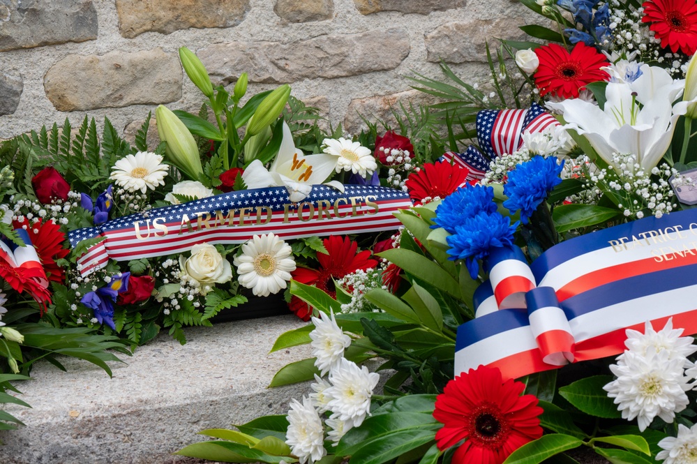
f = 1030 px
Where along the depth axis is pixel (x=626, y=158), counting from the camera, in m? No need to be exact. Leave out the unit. 1.1
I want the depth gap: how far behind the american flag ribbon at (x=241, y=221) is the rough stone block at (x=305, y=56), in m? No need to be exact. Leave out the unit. 0.2
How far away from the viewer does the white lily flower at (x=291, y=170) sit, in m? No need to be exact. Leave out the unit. 1.4
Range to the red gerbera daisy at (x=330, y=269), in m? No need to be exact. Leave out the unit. 1.3
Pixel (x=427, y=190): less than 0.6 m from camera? no
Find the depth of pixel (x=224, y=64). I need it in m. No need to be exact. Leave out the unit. 1.5
